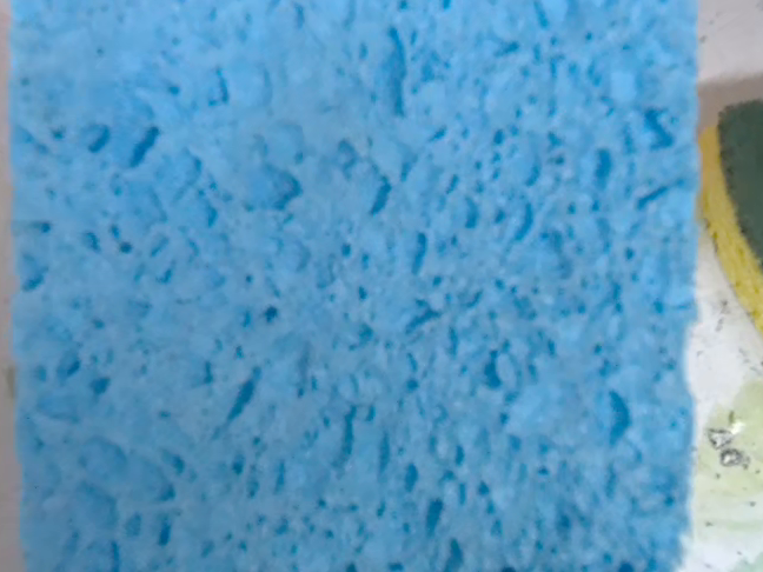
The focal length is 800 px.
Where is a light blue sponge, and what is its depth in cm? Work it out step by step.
Position in the image: (350, 281)
Opposite edges: (18, 456), (690, 456)
Span in the image = 690 - 18 = 672 px
Physical span ≈ 7.1 cm
Depth = focal length × physical span / span in the image = 800 × 7.1 / 672 = 8.5 cm
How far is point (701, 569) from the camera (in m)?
0.204
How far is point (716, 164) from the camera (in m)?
0.214
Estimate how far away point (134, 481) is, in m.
0.081
